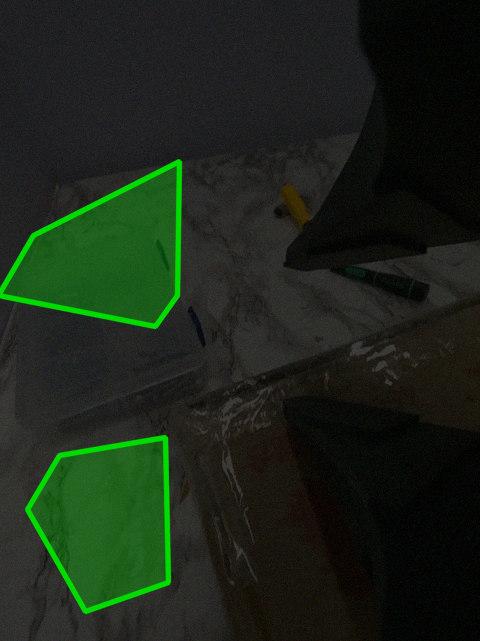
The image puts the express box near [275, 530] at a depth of one hundred twenty millimetres.
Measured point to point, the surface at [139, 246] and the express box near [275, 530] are three hundred thirty millimetres apart.
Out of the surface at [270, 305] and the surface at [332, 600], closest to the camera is the surface at [332, 600].
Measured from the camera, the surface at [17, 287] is four hundred forty-nine millimetres away.
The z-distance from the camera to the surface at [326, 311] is three hundred sixty-seven millimetres.
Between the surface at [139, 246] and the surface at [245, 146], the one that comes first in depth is the surface at [139, 246].
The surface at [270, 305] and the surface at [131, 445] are one hundred seventy-seven millimetres apart.
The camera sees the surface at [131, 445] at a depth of two hundred eighty-four millimetres.
